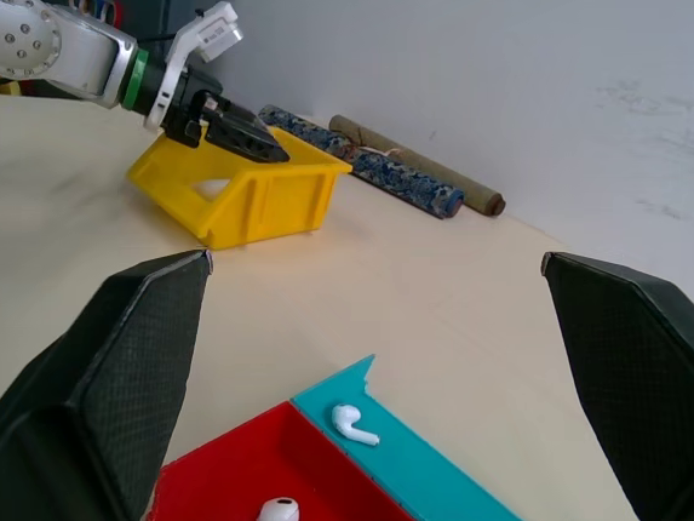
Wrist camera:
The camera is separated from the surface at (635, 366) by 2.8 in.
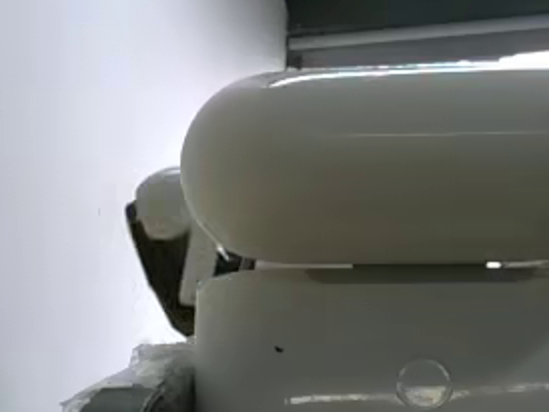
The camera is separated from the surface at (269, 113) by 3.2 in.
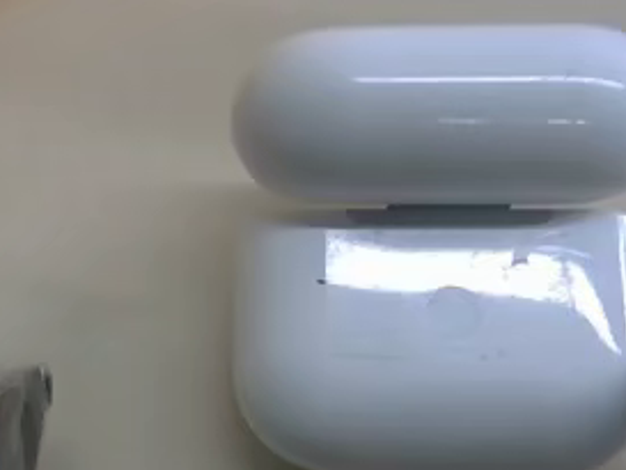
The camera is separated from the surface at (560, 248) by 4.3 in.
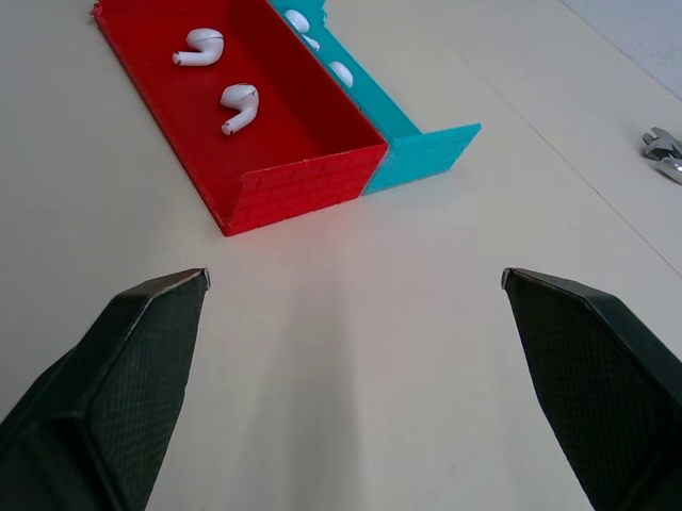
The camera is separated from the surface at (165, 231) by 6.6 in.
